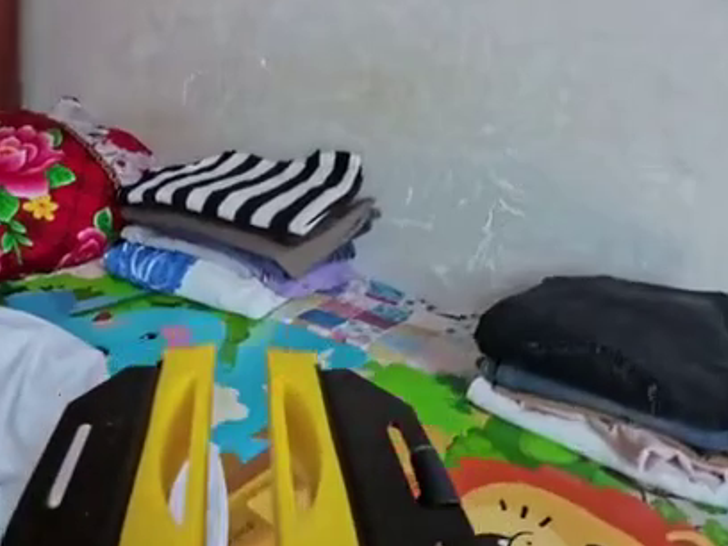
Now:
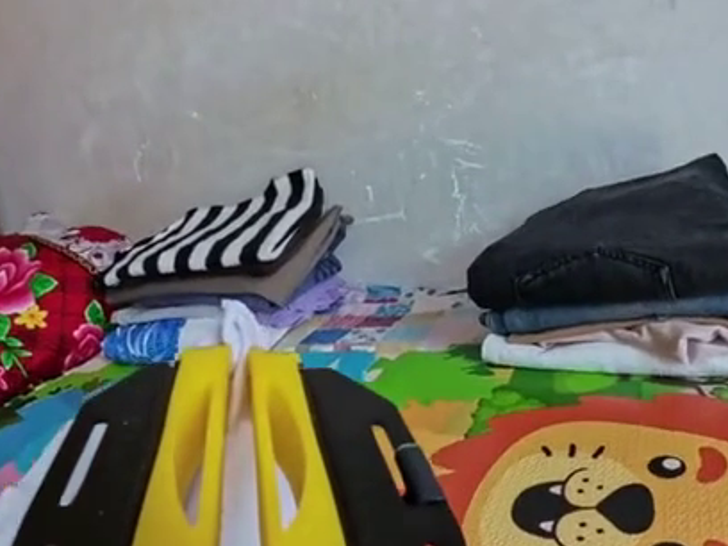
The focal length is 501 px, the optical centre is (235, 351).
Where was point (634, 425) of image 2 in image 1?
[579, 507]
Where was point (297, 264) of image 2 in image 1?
[320, 244]
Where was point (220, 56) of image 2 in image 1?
[308, 15]
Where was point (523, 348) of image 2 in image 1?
[505, 401]
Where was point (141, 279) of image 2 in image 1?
[165, 206]
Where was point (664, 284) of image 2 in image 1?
[648, 399]
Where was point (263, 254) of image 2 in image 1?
[294, 226]
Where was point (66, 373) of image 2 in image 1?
[61, 271]
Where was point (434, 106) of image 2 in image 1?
[496, 143]
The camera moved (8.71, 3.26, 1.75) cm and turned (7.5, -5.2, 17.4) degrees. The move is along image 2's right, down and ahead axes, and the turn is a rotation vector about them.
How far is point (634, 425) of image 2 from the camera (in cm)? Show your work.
Match in image 1: (579, 507)
Lens distortion: too large to triangulate
Depth ≈ 44.5 cm
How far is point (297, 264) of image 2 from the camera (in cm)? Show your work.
Match in image 1: (320, 244)
Lens distortion: small
Without the rotation = (320, 244) rotated by (-7.5, 5.2, -17.4) degrees = (338, 282)
Disparity in x = 338 - 297 = 41 px
Pixels from centre = 338 - 235 = 103 px
Depth = (focal length * move right - pixels from centre * move ahead) / disparity = (501 * 8.71 - 103 * 1.75) / 41 = (4363.71 - 180.25) / 41 = 4183.46 / 41 = 102.0 cm
